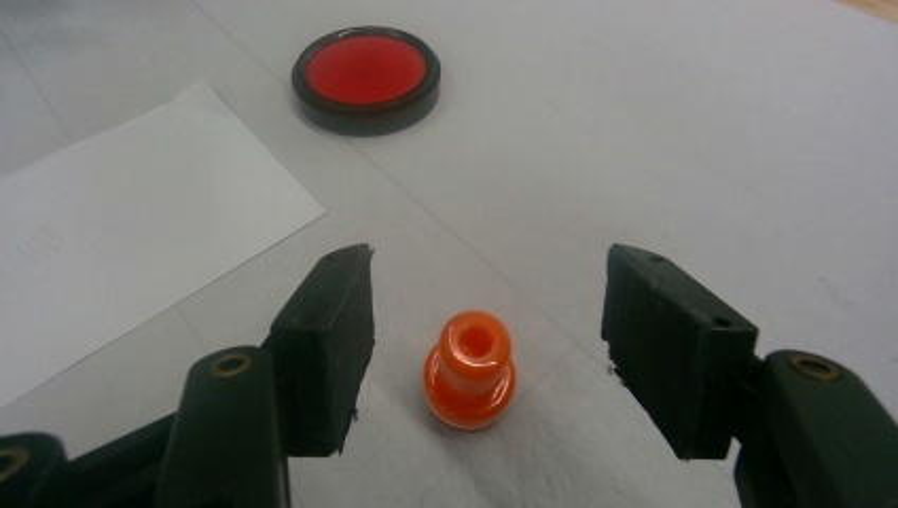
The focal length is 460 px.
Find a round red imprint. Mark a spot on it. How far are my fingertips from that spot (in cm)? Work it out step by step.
Where the fingertips would meet: at (484, 280), depth: about 11.2 cm
Round red imprint: at (365, 68), depth: about 21.4 cm
Ahead = object depth - fingertip depth = 21.4 - 11.2 = 10.2 cm
Right of the fingertips: about -4.7 cm
Down from the fingertips: about -9.3 cm
Distance = sqrt(ahead^2 + right^2 + down^2) = sqrt(10.2^2 + (-4.7)^2 + (-9.3)^2) = 14.6 cm
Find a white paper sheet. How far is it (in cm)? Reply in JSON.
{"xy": [140, 212], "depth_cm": 17.9}
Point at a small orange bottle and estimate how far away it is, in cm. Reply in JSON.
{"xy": [469, 365], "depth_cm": 10.9}
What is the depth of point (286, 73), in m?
0.232
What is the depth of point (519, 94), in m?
0.224
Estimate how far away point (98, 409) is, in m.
0.137
